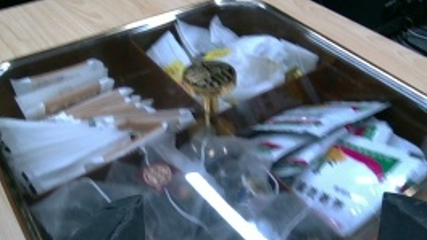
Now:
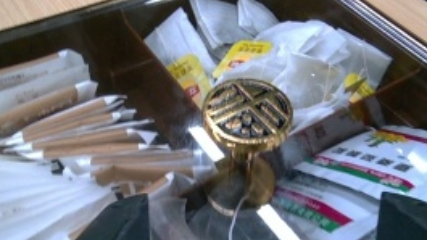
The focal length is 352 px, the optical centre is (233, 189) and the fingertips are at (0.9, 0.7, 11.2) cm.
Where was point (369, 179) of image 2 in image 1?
[298, 125]
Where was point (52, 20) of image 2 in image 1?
[82, 42]
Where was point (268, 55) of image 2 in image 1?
[229, 55]
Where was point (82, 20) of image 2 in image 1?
[103, 41]
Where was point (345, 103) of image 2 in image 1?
[282, 83]
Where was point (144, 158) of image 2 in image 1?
[147, 116]
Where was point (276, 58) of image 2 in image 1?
[234, 57]
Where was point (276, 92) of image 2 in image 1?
[227, 65]
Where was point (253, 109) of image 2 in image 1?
[213, 75]
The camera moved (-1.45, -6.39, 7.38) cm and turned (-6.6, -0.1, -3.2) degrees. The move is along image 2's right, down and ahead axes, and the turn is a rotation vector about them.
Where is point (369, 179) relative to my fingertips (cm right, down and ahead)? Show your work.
Match in image 1: (298, 125)
Lens distortion: small
Without the rotation = (298, 125) rotated by (6.6, 0.1, 3.2) degrees = (305, 86)
Shift in y = 86 - 179 = -93 px
Pixels from centre = 86 - 189 = -103 px
Depth = (focal length * move down - pixels from centre * move ahead) / shift = (352 * (-6.39) - (-103) * 7.38) / (-93) = (-2249.28 - (-760.14)) / (-93) = -1489.14 / (-93) = 16.0 cm
Right of the camera = (x - centre x) * depth / focal length = (369 - 233) * 16.0 / 352 = 6.2 cm
Down from the camera = (y - centre y) * depth / focal length = (179 - 189) * 16.0 / 352 = -0.5 cm
From the fingertips = (right, down, depth) - fingertips = (6.2, -0.5, 16.0) - (0.9, 0.7, 11.2) = (5.3, -1.2, 4.8) cm
Would closing now pinch that exact spot? no
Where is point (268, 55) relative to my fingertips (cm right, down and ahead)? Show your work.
Match in image 1: (229, 55)
Lens distortion: small
Without the rotation = (229, 55) rotated by (6.6, 0.1, 3.2) degrees = (238, 6)
Shift in y = 6 - 55 = -49 px
Pixels from centre = 6 - 189 = -183 px
Depth = (focal length * move down - pixels from centre * move ahead) / shift = (352 * (-6.39) - (-183) * 7.38) / (-49) = (-2249.28 - (-1350.54)) / (-49) = -898.74 / (-49) = 18.3 cm
Right of the camera = (x - centre x) * depth / focal length = (268 - 233) * 18.3 / 352 = 1.8 cm
Down from the camera = (y - centre y) * depth / focal length = (55 - 189) * 18.3 / 352 = -7.0 cm
From the fingertips = (right, down, depth) - fingertips = (1.8, -7.0, 18.3) - (0.9, 0.7, 11.2) = (0.9, -7.7, 7.1) cm
Would closing now pinch that exact spot? no
